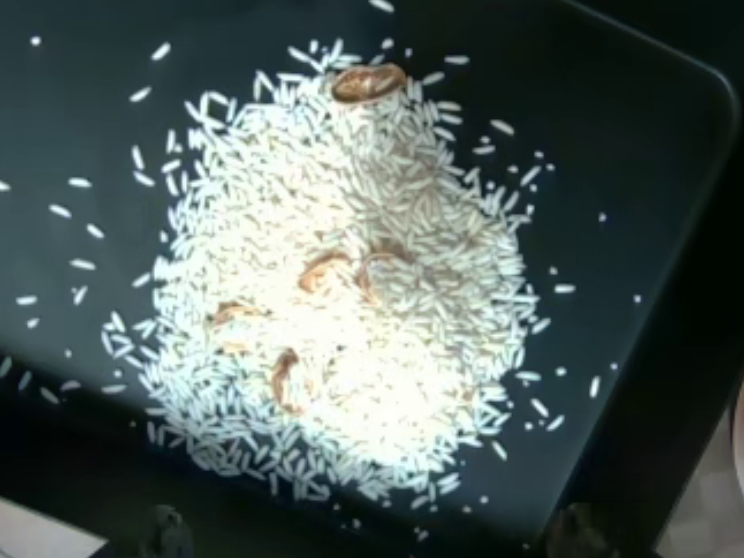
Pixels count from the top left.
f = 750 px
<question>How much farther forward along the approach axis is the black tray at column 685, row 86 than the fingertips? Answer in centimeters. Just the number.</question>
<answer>14.6</answer>
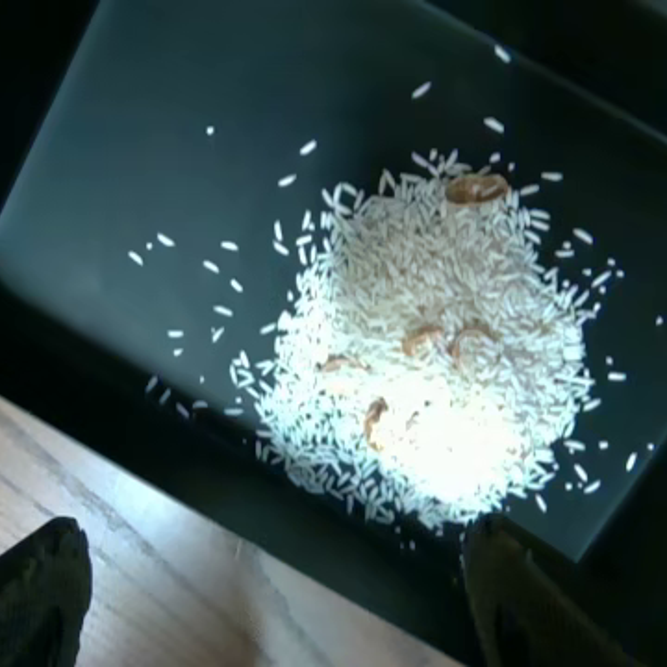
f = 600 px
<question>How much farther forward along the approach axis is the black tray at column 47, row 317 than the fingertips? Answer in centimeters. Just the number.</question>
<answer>13.4</answer>
